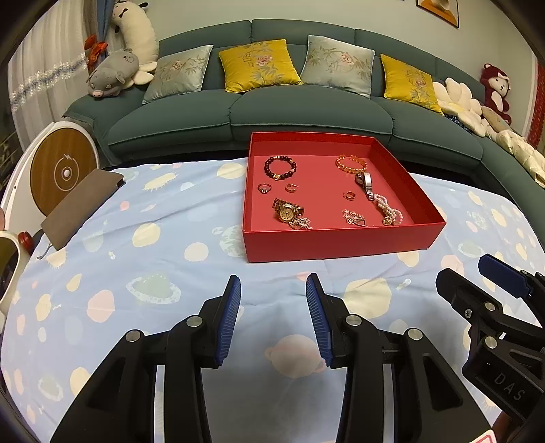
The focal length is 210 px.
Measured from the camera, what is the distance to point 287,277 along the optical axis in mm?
208

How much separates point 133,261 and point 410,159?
1.127m

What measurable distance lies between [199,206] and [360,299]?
23.7 cm

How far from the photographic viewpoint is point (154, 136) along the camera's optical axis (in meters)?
0.786

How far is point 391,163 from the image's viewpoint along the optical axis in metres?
0.308

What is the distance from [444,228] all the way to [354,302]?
0.698 feet

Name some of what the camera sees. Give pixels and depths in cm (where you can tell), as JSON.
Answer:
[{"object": "red box", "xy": [341, 242], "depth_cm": 20.3}, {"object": "green sofa", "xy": [307, 112], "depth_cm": 74.2}, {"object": "brown notebook", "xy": [81, 208]}, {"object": "pearl strand", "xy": [376, 196]}, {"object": "orange bracelet", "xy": [351, 164]}, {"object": "dark bead bracelet", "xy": [280, 168]}]

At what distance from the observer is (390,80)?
0.887 meters

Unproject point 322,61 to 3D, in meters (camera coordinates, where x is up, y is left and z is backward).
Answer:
(0.944, -0.272, -0.890)

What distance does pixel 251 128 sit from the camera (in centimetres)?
78.3

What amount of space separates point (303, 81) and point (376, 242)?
115.6 centimetres

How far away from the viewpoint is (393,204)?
0.951 ft

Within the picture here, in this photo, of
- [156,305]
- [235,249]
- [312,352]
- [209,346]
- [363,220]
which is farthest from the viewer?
[363,220]

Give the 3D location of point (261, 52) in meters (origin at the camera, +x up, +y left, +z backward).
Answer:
(0.995, 0.070, -0.882)

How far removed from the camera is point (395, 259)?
0.220 metres

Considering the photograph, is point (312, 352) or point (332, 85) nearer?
point (312, 352)

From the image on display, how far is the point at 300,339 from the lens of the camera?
16.6 centimetres

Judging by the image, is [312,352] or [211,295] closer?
[312,352]
